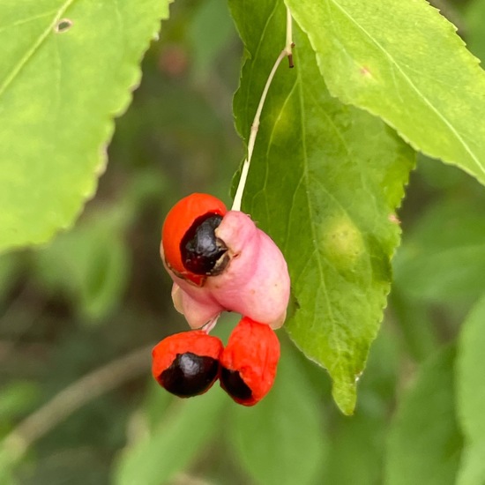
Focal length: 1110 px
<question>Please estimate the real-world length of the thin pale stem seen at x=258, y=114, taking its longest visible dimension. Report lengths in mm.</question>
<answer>17 millimetres.</answer>
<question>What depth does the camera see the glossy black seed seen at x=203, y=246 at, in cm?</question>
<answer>8.7 centimetres.</answer>
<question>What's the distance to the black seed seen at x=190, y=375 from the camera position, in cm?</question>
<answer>8.8 centimetres.</answer>
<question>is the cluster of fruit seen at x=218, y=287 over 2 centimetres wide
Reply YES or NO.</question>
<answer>NO.</answer>
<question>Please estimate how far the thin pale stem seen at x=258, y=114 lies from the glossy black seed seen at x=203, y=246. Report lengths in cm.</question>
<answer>1.4 centimetres.</answer>
